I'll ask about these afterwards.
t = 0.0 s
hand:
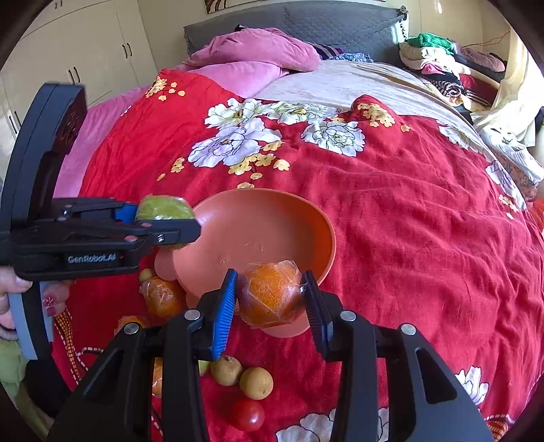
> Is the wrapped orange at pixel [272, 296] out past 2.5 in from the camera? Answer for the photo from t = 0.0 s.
Yes.
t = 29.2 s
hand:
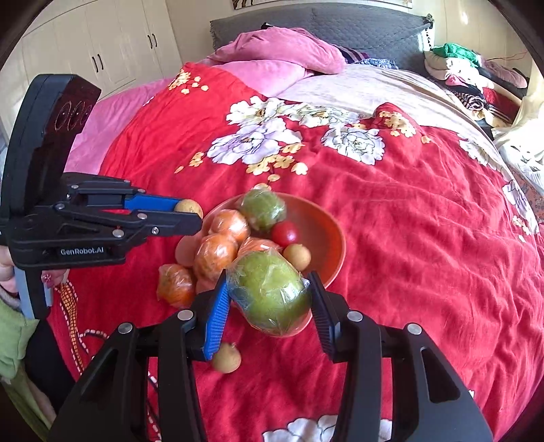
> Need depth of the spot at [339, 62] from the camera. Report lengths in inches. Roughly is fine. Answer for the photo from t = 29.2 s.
29 in.
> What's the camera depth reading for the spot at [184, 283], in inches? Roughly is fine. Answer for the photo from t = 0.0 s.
6 in.
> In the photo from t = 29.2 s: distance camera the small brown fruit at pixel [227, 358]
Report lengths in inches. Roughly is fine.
5 in.
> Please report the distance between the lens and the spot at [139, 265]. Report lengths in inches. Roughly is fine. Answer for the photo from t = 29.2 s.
8 in.
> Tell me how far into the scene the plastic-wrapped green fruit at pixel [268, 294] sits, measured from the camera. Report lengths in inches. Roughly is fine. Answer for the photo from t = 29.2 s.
4 in.
